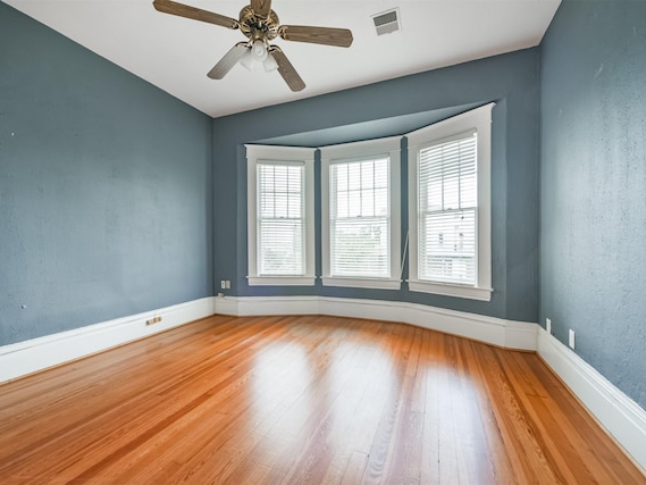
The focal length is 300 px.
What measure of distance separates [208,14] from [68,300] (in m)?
2.76

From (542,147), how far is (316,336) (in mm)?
3026

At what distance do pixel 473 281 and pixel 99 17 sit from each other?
4.41 metres

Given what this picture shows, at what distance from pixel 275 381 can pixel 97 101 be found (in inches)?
130

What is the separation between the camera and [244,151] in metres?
4.51

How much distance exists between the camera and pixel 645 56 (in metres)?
1.55

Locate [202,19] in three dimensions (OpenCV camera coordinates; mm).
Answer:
(-771, -1420, 1886)

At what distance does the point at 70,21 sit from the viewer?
2561 millimetres

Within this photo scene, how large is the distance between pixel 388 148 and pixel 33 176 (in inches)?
152

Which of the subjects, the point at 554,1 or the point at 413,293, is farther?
the point at 413,293

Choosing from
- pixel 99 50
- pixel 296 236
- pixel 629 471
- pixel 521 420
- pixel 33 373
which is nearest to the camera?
pixel 629 471

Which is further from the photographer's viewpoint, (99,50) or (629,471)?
(99,50)

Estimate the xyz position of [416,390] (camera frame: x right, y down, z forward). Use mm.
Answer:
(690, 1102, 2277)

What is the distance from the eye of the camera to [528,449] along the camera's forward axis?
164cm

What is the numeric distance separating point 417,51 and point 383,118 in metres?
0.75

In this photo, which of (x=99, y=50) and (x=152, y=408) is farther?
(x=99, y=50)

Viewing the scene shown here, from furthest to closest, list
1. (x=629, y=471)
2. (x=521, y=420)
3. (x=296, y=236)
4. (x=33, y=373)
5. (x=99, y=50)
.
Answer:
1. (x=296, y=236)
2. (x=99, y=50)
3. (x=33, y=373)
4. (x=521, y=420)
5. (x=629, y=471)

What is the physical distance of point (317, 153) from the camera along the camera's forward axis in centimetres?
455

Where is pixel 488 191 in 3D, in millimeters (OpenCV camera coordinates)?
(1758, -546, 3279)

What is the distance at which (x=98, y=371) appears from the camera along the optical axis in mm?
2543

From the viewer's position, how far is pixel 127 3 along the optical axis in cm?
239

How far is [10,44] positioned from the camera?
2380mm

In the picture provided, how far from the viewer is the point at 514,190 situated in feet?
10.3
